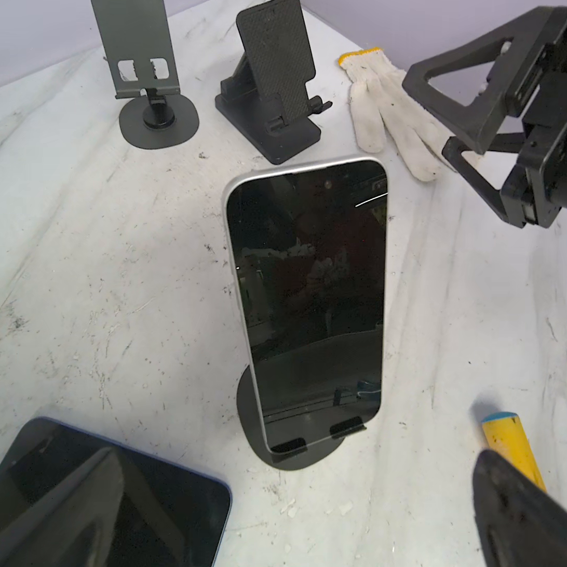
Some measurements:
Is the straight-line separation between the glove and the gripper's fingertips more than 30 inches? True or false?
false

If the robot picked up the glove and set it down at the upright phone, would the object move farther from the camera or closer to the camera?
closer

As the frame is displayed, does the glove sit down or up from the upright phone?
up

